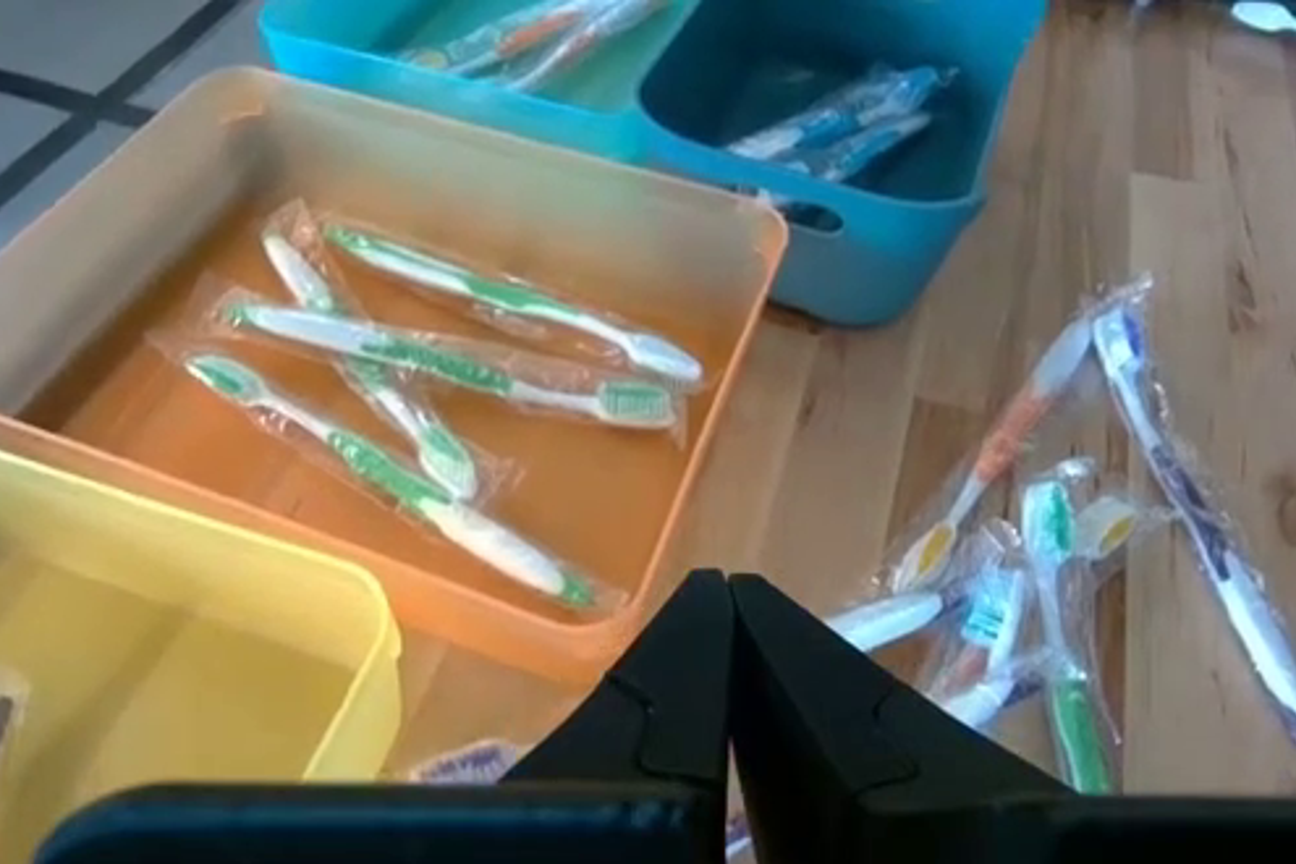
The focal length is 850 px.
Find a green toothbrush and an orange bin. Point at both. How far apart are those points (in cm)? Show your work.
Green toothbrush: at (632, 404), depth ≈ 33.0 cm
Orange bin: at (32, 362), depth ≈ 31.3 cm
Offset across the image ≈ 22.4 cm
Depth offset = 33.0 - 31.3 = 1.7 cm
Total distance = sqrt(offset across the image^2 + depth offset^2) = sqrt(22.4^2 + 1.7^2) = 22.5 cm
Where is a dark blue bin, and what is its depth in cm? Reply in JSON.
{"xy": [760, 53], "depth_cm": 45.4}
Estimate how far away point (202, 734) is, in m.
0.264
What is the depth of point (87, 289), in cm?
32.7
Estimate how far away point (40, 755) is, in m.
0.258
